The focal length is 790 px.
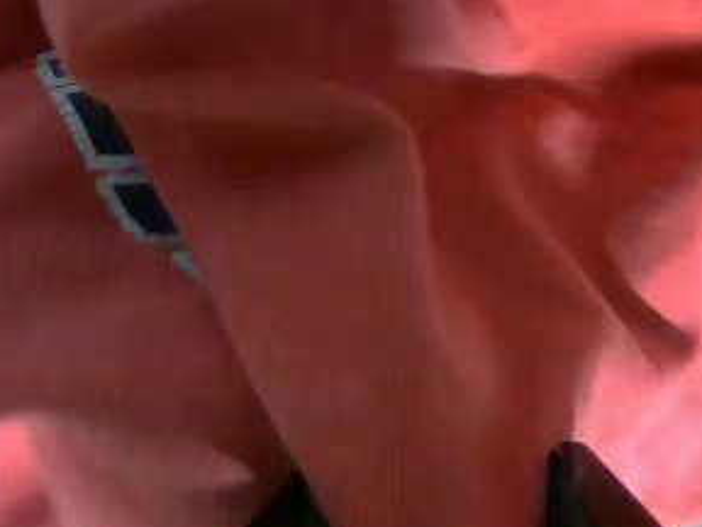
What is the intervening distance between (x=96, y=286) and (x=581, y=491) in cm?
6.7

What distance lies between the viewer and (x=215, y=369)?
0.10 m

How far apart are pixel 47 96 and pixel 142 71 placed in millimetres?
22

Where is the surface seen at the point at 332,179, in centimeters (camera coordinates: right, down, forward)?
(-0.2, -1.0, 9.7)

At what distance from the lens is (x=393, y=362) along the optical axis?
0.09 metres

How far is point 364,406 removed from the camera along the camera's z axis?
3.46 inches

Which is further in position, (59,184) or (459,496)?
(59,184)

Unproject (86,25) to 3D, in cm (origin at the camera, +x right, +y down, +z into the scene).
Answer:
(-3.1, -2.8, 9.7)

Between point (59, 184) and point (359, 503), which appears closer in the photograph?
point (359, 503)

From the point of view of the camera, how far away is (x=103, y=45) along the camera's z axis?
0.10 metres

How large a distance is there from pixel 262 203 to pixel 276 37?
2.1cm

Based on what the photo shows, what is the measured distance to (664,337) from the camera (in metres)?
0.12

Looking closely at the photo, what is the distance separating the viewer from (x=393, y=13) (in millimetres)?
99

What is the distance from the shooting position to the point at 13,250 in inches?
4.35

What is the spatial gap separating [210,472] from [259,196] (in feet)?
0.11

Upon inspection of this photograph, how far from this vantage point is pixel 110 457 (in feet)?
0.35

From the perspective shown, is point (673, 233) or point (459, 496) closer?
point (459, 496)

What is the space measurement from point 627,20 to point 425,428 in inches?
2.97

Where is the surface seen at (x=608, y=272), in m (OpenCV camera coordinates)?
(0.039, 0.001, 0.116)

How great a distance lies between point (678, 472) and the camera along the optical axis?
5.63 inches
